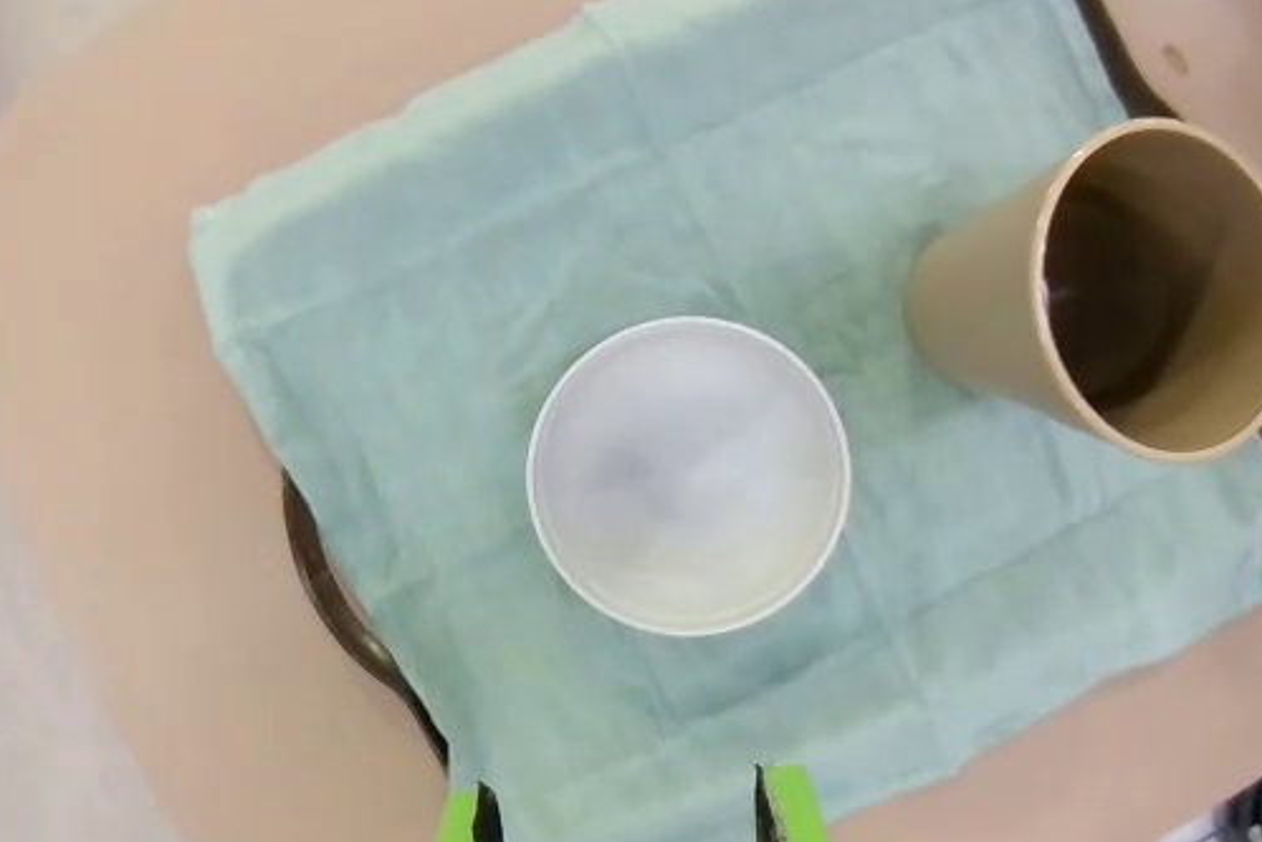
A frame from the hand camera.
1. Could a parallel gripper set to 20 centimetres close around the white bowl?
yes
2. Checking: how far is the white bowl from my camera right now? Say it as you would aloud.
thirty-five centimetres
